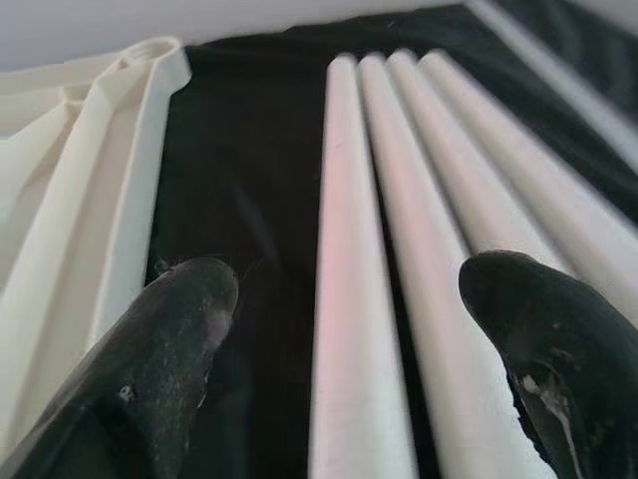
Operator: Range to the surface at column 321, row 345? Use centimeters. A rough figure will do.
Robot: roughly 16 cm
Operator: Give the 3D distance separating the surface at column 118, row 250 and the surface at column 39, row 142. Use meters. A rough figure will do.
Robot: roughly 0.16 m
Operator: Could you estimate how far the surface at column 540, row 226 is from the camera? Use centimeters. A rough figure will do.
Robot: roughly 20 cm
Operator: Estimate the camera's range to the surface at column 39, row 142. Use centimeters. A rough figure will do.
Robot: roughly 29 cm
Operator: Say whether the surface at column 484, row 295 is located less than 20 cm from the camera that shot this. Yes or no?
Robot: yes
